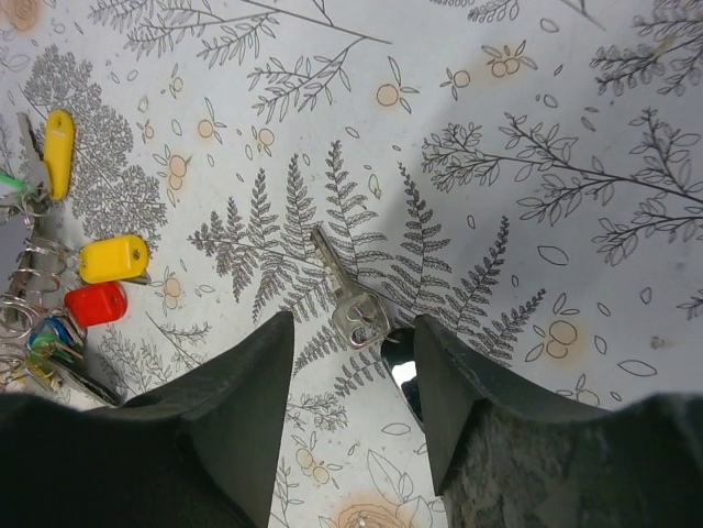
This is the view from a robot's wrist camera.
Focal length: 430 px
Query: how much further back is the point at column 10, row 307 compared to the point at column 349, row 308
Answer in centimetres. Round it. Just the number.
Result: 4
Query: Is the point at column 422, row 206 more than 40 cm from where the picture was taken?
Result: No.
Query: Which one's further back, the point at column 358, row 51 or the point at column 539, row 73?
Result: point at column 358, row 51
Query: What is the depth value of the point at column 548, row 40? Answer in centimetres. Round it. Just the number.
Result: 14
